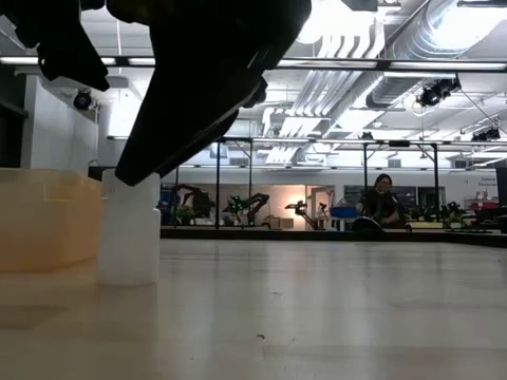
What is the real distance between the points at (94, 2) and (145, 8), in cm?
26.0
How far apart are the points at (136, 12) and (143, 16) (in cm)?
0.5
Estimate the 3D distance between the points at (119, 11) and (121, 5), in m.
0.007
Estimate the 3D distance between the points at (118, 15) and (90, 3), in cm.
24.3
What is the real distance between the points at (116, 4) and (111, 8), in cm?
0.4
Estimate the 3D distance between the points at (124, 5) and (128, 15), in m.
0.011
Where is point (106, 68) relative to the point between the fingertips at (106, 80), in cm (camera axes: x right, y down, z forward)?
0.8, -0.7, -2.2
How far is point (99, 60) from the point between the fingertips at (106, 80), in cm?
2.8
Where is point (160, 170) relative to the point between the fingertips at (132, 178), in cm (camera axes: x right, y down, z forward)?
1.0, -0.7, 3.0
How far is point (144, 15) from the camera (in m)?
0.222
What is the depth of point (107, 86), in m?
0.407
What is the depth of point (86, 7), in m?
0.418
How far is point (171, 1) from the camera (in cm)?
20.0
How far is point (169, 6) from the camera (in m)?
0.206
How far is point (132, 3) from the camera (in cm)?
21.2
